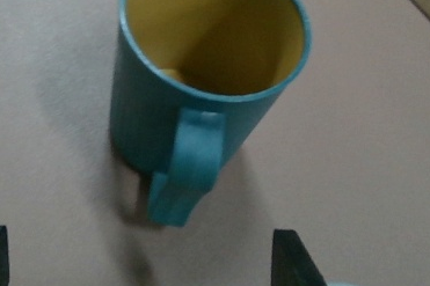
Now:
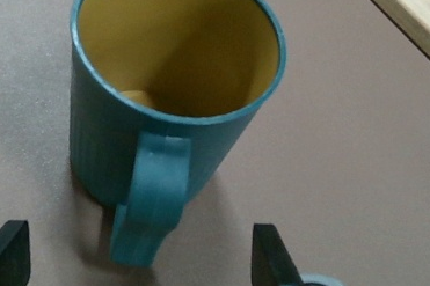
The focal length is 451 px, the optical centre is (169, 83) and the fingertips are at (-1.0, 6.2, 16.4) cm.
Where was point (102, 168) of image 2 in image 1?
[142, 139]
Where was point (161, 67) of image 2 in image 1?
[196, 48]
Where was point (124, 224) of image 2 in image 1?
[164, 188]
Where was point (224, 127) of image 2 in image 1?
[253, 105]
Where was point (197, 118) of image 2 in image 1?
[230, 96]
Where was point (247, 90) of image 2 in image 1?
[274, 72]
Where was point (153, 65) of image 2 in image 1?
[189, 46]
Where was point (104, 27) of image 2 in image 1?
[147, 12]
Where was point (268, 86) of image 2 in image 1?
[293, 68]
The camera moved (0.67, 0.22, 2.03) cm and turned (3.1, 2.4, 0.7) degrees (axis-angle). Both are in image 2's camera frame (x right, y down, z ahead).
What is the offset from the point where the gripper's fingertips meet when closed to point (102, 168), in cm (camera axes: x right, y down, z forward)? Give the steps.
Match in image 1: (142, 139)
Lens distortion: small
With the camera's turn undone = (142, 139) rotated by (-3.1, -2.4, -0.7) degrees = (124, 165)
Disparity in x = 124 - 102 = 22 px
Pixels from centre = 124 - 169 = -45 px
Depth = (focal length * move right - pixels from centre * move ahead) / disparity = (451 * 0.67 - (-45) * 2.03) / 22 = (302.17 - (-91.35)) / 22 = 393.52 / 22 = 17.9 cm
Right of the camera = (x - centre x) * depth / focal length = (102 - 169) * 17.9 / 451 = -2.7 cm
Down from the camera = (y - centre y) * depth / focal length = (168 - 83) * 17.9 / 451 = 3.4 cm
Offset = (right, down, depth) - fingertips = (-2.7, 3.4, 17.9) - (-1.0, 6.2, 16.4) = (-1.7, -2.8, 1.5) cm
Between the fingers? no
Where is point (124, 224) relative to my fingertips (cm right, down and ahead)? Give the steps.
Match in image 1: (164, 188)
Lens distortion: small
With the camera's turn undone = (164, 188) rotated by (-3.1, -2.4, -0.7) degrees = (146, 214)
Disparity in x = 146 - 124 = 22 px
Pixels from centre = 146 - 169 = -23 px
Depth = (focal length * move right - pixels from centre * move ahead) / disparity = (451 * 0.67 - (-23) * 2.03) / 22 = (302.17 - (-46.69)) / 22 = 348.86 / 22 = 15.9 cm
Right of the camera = (x - centre x) * depth / focal length = (124 - 169) * 15.9 / 451 = -1.6 cm
Down from the camera = (y - centre y) * depth / focal length = (224 - 83) * 15.9 / 451 = 5.0 cm
Offset = (right, down, depth) - fingertips = (-1.6, 5.0, 15.9) - (-1.0, 6.2, 16.4) = (-0.6, -1.2, -0.5) cm
Between the fingers? maybe
